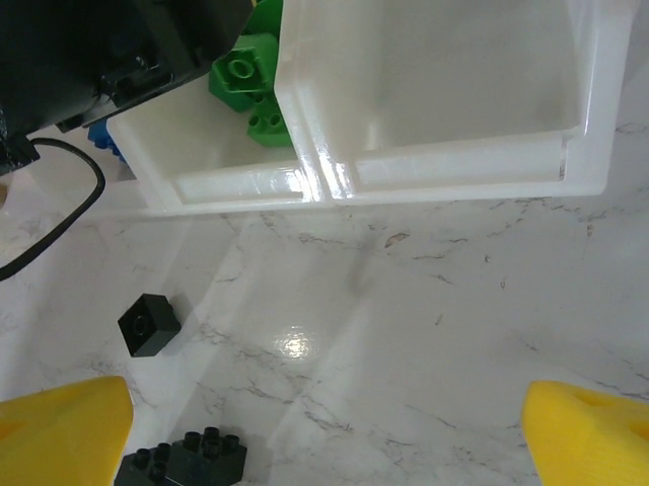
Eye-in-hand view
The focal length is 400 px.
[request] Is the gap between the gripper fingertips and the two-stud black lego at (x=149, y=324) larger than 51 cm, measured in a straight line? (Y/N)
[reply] N
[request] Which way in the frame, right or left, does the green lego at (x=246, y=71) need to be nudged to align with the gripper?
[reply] right
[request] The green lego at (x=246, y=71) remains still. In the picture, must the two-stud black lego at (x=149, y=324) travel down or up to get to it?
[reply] up
